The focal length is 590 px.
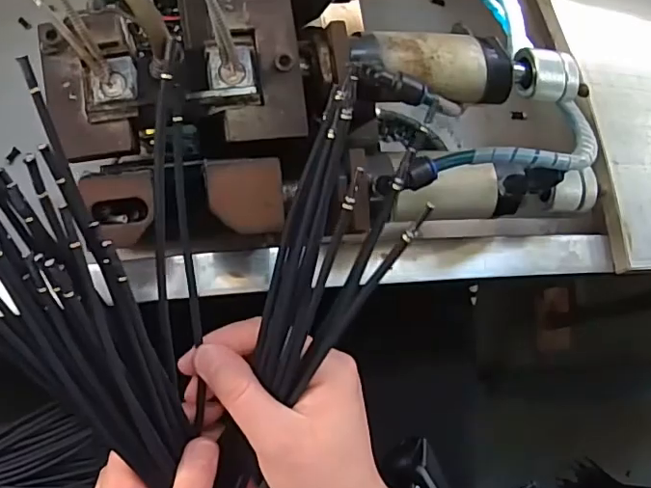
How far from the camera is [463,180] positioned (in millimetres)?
298

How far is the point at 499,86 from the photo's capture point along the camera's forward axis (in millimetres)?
296

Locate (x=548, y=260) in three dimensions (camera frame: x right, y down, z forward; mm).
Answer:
(144, 5, 361)

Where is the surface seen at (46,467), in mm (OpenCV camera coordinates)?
(-200, 163, 375)

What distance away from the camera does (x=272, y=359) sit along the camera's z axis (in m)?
0.266

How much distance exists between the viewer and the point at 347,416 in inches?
10.78

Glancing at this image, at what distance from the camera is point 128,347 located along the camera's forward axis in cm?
23.8

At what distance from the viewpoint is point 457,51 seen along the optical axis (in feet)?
0.941

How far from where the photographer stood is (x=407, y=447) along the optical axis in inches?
13.61

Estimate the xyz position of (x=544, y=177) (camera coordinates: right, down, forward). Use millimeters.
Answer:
(112, -36, 284)

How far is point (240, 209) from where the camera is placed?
0.269 m

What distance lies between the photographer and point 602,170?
37.1 centimetres
